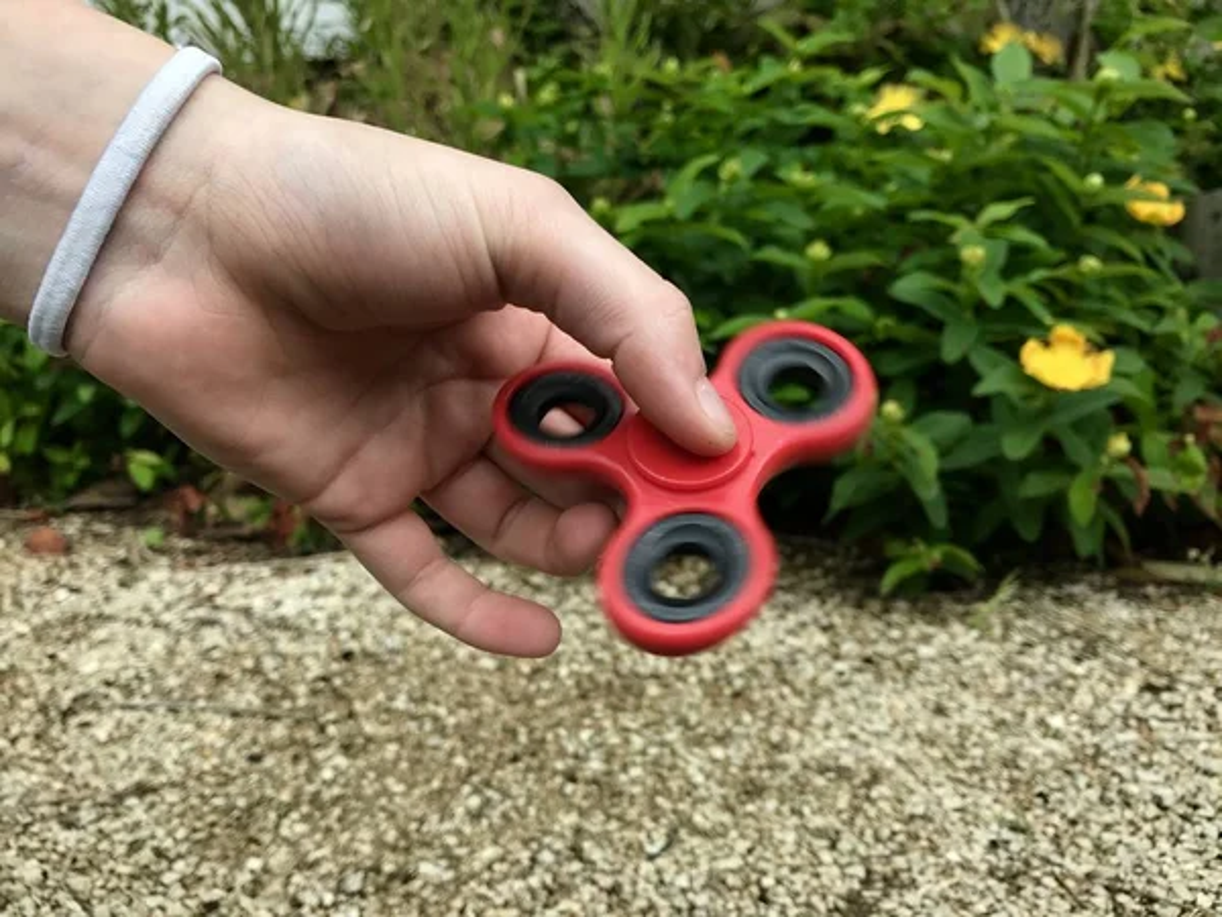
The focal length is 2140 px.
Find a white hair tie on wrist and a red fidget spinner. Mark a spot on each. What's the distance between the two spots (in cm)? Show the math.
White hair tie on wrist: at (110, 194), depth ≈ 36.6 cm
Red fidget spinner: at (693, 479), depth ≈ 35.5 cm
Difference in the image plane ≈ 11.1 cm
Depth difference = 36.6 - 35.5 = 1.1 cm
Distance = √(difference in the image plane² + depth difference²) = √(11.1² + 1.1²) = 11.2 cm
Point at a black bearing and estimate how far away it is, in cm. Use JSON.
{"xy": [687, 543], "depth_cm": 34.5}
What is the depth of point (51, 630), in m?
0.528
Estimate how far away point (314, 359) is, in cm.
39.5
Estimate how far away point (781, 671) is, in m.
0.494
